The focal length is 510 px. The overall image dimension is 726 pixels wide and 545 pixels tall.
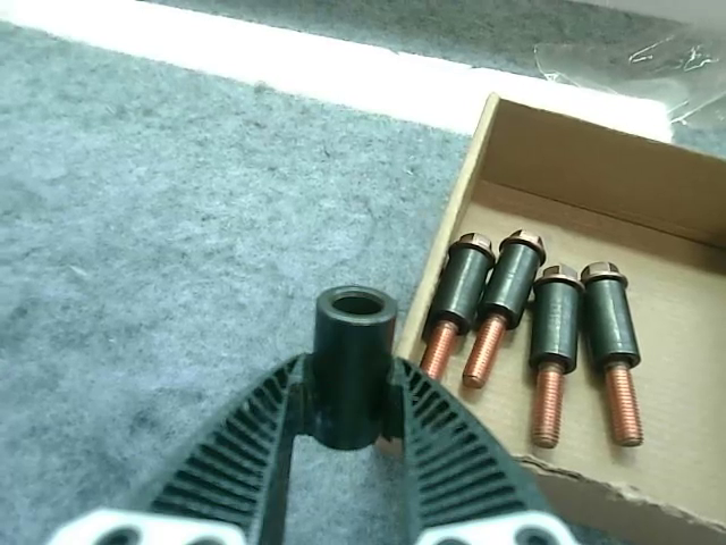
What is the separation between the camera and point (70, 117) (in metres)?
0.270

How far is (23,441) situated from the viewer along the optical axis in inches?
6.93

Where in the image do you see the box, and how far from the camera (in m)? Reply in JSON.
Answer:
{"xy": [590, 172], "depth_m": 0.243}

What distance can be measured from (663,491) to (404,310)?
116 mm

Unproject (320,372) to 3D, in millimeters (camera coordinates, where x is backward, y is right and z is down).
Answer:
(-118, -13, 23)

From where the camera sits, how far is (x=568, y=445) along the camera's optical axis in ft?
0.625

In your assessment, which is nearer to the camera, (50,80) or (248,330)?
(248,330)

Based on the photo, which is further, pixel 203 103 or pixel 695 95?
pixel 695 95

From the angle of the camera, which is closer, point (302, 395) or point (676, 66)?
point (302, 395)

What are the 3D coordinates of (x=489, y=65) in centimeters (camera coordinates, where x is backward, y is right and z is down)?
(-33.0, 7.3, -13.4)

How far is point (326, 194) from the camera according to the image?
254 mm

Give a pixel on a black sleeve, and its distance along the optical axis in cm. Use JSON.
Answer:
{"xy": [355, 361], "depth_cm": 11.4}

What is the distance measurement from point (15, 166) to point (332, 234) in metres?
0.157

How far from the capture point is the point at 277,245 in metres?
0.233

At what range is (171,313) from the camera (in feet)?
0.684

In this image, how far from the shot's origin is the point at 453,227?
0.605ft

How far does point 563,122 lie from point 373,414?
16.9 cm

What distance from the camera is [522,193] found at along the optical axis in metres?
0.264

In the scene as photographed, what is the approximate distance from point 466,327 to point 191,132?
17.8cm
